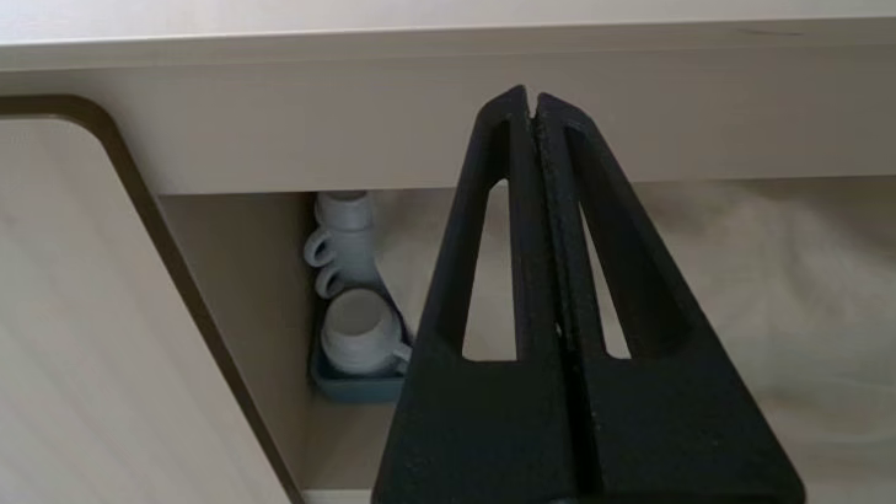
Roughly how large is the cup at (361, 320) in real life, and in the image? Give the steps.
Actual size: about 7.6 cm
Edge pixels: (357, 288), (369, 373)
Size in the image = sqrt((369 - 357)^2 + (373 - 288)^2) = 86 px
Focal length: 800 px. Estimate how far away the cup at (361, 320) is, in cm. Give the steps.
Distance from the camera = focal length * actual size / size in the image = 800 * 7.6 / 86 = 70.7 cm
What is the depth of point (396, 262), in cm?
65.8
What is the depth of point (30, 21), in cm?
34.5
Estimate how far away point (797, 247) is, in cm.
60.9
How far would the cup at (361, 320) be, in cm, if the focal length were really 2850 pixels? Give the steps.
Distance from the camera = focal length * actual size / size in the image = 2850 * 7.6 / 86 = 251.9 cm
